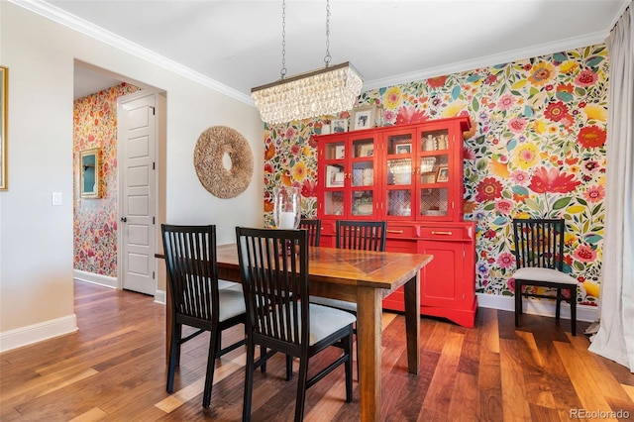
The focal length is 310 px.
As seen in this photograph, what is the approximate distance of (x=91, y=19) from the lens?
2574 millimetres

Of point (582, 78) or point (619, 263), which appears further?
point (582, 78)

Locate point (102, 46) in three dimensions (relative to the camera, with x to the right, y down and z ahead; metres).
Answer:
(-1.89, -1.46, 2.77)

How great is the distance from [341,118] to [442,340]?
2748mm

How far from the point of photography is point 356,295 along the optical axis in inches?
54.9

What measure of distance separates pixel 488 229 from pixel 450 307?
3.17 ft

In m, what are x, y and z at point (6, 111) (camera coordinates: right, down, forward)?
(-2.24, -0.72, 2.26)

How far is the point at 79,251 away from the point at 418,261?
4.98 meters

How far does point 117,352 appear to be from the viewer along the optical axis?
225 centimetres

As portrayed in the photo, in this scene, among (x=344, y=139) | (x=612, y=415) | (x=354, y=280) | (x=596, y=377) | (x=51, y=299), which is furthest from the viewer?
(x=344, y=139)

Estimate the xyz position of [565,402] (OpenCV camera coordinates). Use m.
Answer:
(1.32, 1.02, 1.67)

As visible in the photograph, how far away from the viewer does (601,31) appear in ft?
8.89

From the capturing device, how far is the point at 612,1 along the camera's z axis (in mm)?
2314

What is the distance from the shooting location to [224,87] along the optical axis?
3955mm

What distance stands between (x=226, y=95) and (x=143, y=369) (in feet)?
10.5

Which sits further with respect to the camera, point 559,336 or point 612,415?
point 559,336

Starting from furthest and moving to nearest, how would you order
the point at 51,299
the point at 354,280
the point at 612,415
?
the point at 51,299, the point at 612,415, the point at 354,280

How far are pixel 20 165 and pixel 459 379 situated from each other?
338cm

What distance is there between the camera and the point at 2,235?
7.37 ft

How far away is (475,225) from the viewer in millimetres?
3105

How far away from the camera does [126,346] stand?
2.35 m

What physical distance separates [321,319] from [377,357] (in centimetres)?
33

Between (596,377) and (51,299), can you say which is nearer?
(596,377)
